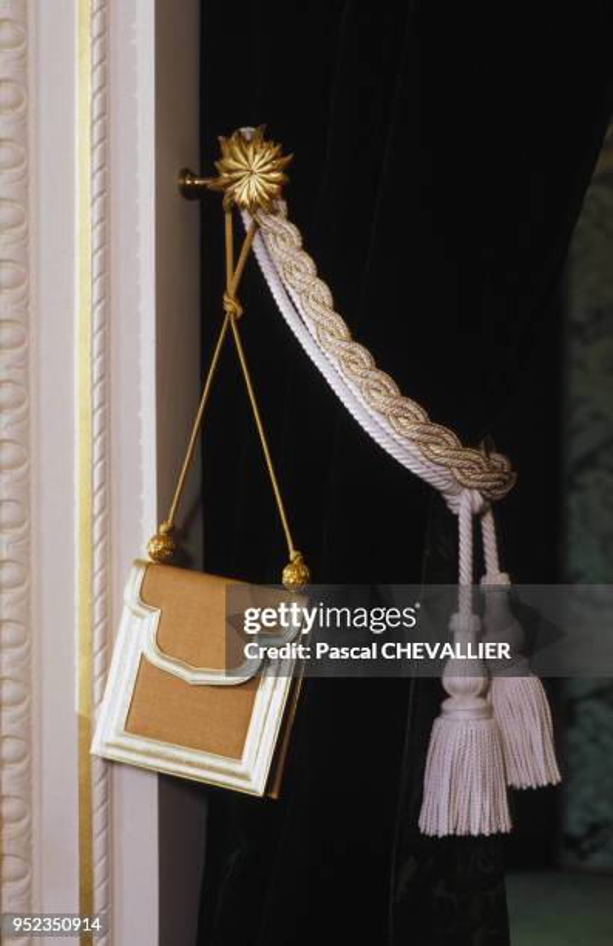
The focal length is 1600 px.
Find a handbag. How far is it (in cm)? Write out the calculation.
Pixel: (198, 642)
Opposite edges: (193, 776), (230, 206)
Span in pixels = √((230 - 193)² + (776 - 206)²) = 571 px
Real span ≈ 48.5 cm
Depth = focal length · real span / span in pixels = 1600 · 48.5 / 571 = 135.9 cm
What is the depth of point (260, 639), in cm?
134.3
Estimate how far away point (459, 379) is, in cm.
138.4
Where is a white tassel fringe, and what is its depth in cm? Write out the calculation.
Pixel: (465, 753)
Opposite edges: (463, 833), (465, 614)
Span in pixels = √((465 - 463)² + (833 - 614)²) = 219 px
Real span ≈ 18.4 cm
Depth = focal length · real span / span in pixels = 1600 · 18.4 / 219 = 134.4 cm
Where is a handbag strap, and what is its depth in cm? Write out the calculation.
Pixel: (230, 325)
Opposite edges: (224, 201), (286, 585)
Span in pixels = √((286 - 224)² + (585 - 201)²) = 389 px
Real span ≈ 33.6 cm
Depth = focal length · real span / span in pixels = 1600 · 33.6 / 389 = 138.2 cm
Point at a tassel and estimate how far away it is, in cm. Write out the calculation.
Pixel: (516, 682)
Opposite edges: (485, 512), (538, 787)
Span in pixels = √((538 - 485)² + (787 - 512)²) = 280 px
Real span ≈ 24.0 cm
Depth = focal length · real span / span in pixels = 1600 · 24.0 / 280 = 137.1 cm
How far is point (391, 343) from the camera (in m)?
1.407
